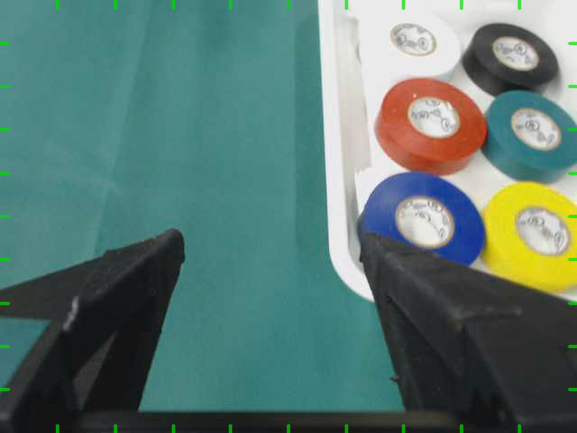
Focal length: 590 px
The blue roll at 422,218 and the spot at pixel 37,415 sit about twelve inches from each other.
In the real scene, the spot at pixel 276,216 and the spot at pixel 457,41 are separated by eight inches, point to point.
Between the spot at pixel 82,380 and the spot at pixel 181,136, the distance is eleven inches.
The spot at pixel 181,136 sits fifteen inches from the camera.
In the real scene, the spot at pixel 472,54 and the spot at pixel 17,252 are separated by fourteen inches, point to point.
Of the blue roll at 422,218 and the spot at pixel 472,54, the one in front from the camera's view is the blue roll at 422,218.
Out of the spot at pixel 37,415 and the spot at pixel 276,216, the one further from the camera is the spot at pixel 276,216.
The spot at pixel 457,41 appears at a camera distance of eighteen inches.
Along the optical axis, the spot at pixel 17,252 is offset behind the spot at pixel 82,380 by eight inches.
